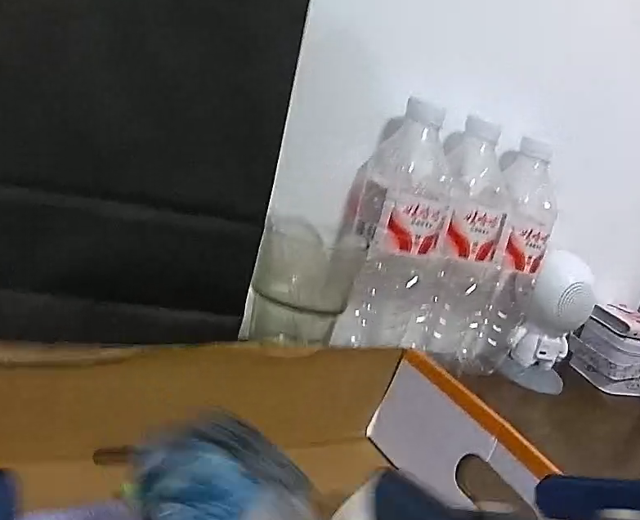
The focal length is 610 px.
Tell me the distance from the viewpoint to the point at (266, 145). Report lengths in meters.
0.352 m

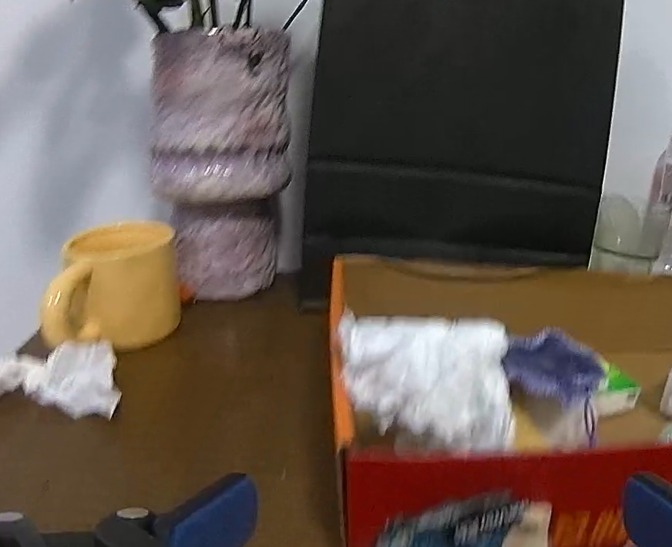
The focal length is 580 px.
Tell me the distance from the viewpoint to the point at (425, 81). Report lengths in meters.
0.458 m

